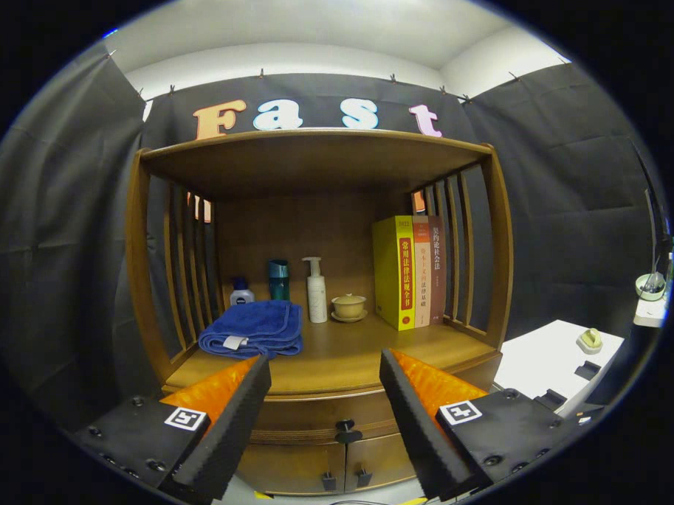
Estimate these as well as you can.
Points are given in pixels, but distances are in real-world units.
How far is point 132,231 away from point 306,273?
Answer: ~46.3 centimetres
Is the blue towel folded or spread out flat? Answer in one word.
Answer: Folded
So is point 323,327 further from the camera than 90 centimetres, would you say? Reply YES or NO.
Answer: NO
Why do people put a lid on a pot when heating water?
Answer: A lid keeps heat in, so the water boils sooner.
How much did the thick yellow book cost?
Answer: Can't tell from the photo.
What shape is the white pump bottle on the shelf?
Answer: It is a tall, slim cylinder with a pump on top.
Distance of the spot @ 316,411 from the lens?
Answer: It's about 27.5 centimetres away.
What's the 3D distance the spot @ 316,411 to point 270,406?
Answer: Straight line: 6.7 centimetres.
